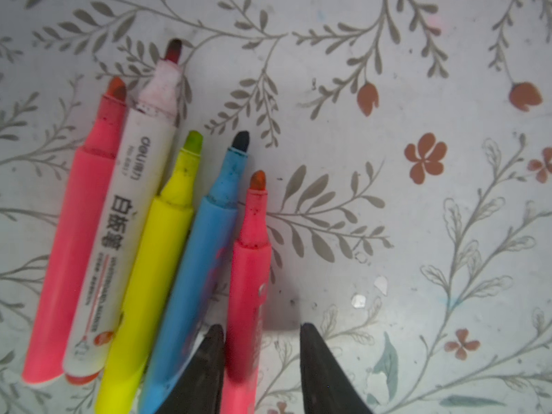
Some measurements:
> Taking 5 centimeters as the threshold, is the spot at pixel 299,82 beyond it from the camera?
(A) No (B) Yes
B
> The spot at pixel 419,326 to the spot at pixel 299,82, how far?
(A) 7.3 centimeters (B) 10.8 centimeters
B
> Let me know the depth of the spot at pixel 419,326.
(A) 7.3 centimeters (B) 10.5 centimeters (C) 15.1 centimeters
B
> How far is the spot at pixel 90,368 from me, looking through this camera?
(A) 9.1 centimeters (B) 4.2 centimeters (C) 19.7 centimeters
A
